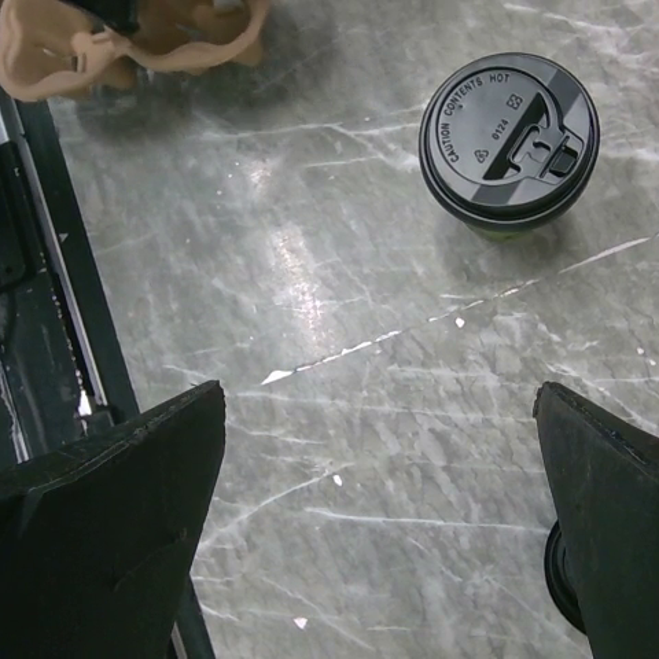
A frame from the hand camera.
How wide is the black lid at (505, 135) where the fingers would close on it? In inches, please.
Around 3.5 inches
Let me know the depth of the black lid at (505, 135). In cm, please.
Around 26.6 centimetres
